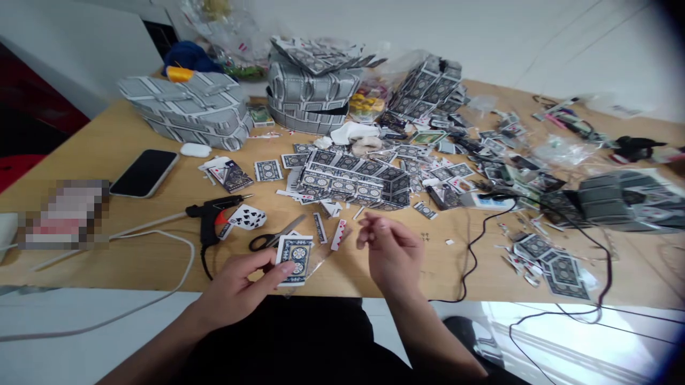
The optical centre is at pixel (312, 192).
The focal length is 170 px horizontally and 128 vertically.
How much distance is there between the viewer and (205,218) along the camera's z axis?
31.3cm

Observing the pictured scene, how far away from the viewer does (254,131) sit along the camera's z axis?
468mm

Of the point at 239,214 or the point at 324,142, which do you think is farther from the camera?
the point at 324,142

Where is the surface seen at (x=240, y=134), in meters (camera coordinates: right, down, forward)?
(-0.172, -0.183, 0.399)

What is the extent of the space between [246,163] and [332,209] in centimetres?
25.4

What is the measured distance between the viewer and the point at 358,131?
481mm

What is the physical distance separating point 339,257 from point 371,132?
1.463ft

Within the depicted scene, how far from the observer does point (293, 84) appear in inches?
13.30

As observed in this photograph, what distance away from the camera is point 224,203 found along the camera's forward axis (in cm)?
33.2

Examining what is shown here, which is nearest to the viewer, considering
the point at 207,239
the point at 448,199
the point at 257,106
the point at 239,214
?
the point at 207,239

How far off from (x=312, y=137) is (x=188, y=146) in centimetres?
31.9

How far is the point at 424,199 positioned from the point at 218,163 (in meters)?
0.54

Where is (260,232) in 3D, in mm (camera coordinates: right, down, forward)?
(-106, 107, 337)

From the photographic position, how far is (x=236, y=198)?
0.34 m

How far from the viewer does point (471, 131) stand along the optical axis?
650 millimetres

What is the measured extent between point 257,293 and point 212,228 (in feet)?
0.63

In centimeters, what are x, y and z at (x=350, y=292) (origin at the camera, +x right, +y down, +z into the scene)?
(7.1, 24.8, 31.2)

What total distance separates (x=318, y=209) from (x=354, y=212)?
0.09 m

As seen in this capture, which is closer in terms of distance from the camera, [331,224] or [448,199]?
[331,224]

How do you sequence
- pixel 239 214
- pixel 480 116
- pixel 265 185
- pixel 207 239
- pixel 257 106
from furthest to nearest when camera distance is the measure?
pixel 480 116, pixel 257 106, pixel 265 185, pixel 239 214, pixel 207 239

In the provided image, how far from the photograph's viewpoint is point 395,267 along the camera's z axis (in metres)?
0.21

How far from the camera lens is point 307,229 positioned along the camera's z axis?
1.168 feet

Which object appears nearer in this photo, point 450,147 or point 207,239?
point 207,239
